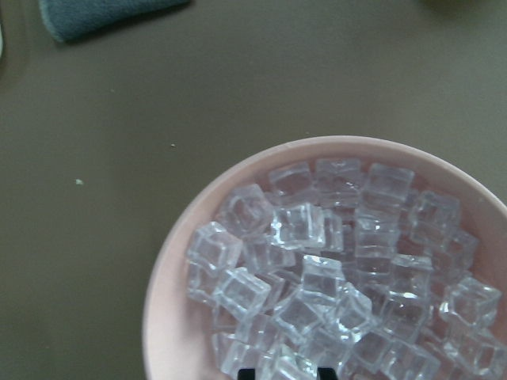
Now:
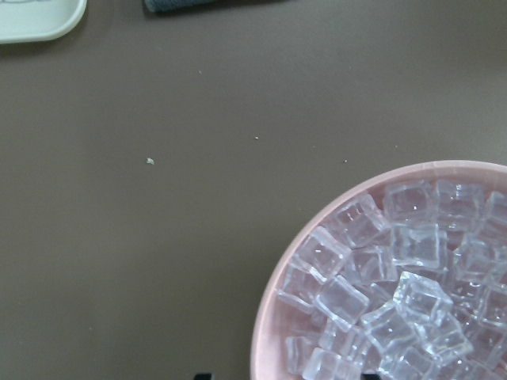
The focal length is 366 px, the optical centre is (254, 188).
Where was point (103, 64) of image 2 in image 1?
[25, 98]
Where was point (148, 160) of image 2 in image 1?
[77, 181]
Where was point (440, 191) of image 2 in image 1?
[321, 171]
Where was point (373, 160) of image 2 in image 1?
hidden
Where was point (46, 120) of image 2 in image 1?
out of view
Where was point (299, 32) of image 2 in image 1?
[200, 38]
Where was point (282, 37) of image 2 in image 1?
[185, 45]
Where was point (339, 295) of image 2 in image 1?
[237, 286]
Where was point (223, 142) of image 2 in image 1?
[143, 154]
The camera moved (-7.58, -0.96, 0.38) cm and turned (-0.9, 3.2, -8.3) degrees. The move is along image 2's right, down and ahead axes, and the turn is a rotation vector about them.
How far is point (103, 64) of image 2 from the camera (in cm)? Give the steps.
Same point in image 1: (25, 98)
Lens distortion: small
Corrected for the turn = (25, 98) rotated by (0.9, -3.2, 8.3) degrees = (11, 53)
Disparity in x = 11 - 103 = -92 px
Pixels from centre = 11 - 254 = -243 px
Depth = (focal length · move right - pixels from centre · move ahead) / disparity = (366 · (-7.58) - (-243) · 0.38) / (-92) = (-2774.28 - (-92.34)) / (-92) = -2681.94 / (-92) = 29.2 cm
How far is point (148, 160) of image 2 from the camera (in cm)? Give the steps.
Same point in image 1: (77, 181)
Lens distortion: small
Corrected for the turn = (77, 181) rotated by (0.9, -3.2, 8.3) degrees = (54, 147)
Disparity in x = 54 - 148 = -94 px
Pixels from centre = 54 - 254 = -200 px
Depth = (focal length · move right - pixels from centre · move ahead) / disparity = (366 · (-7.58) - (-200) · 0.38) / (-94) = (-2774.28 - (-76)) / (-94) = -2698.28 / (-94) = 28.7 cm
